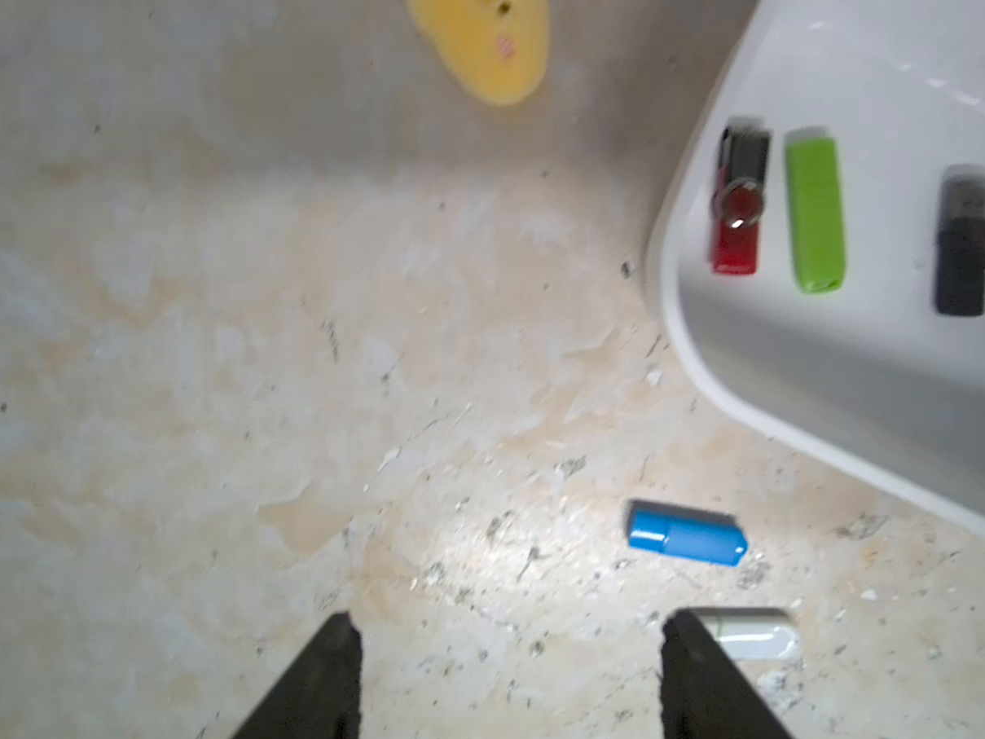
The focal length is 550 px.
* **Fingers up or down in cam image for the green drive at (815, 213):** up
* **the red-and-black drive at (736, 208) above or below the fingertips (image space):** above
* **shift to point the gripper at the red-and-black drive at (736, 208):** right 8.4 cm / up 2.7 cm
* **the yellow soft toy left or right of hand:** left
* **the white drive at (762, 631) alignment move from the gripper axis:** right 10.6 cm / down 14.2 cm
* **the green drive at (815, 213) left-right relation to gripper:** right
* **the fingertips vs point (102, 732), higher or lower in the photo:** higher
